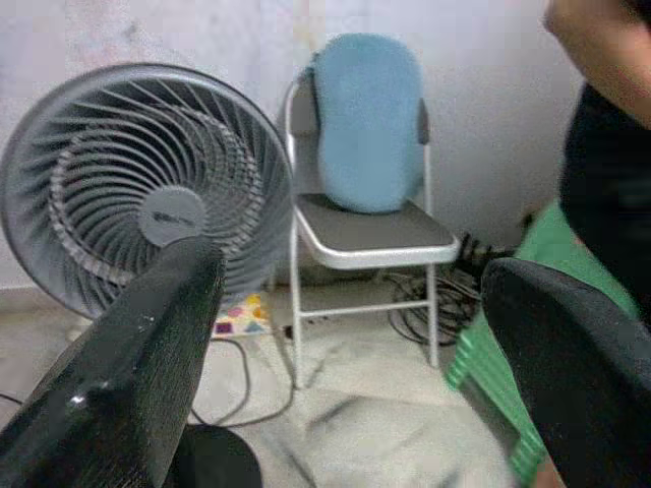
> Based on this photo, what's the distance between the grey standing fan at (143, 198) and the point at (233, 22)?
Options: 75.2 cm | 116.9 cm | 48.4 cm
75.2 cm
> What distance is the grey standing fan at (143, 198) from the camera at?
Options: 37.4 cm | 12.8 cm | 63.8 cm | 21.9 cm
37.4 cm
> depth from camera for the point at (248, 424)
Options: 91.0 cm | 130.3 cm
91.0 cm
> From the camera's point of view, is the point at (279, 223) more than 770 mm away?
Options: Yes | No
No
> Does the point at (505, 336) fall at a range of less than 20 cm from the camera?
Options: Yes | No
Yes
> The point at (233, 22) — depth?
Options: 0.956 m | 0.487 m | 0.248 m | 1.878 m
0.956 m
